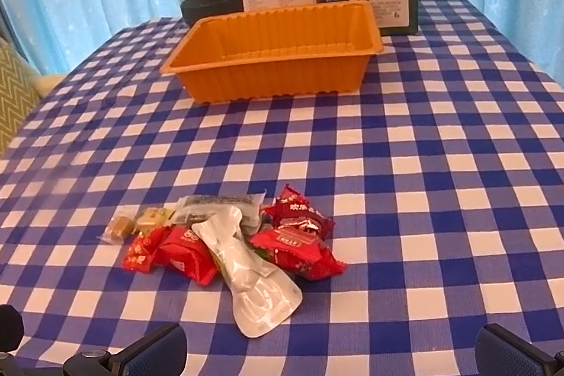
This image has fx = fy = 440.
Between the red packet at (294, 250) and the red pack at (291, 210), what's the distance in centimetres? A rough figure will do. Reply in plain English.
Taking depth into account, the red packet at (294, 250) and the red pack at (291, 210) are 8 cm apart.
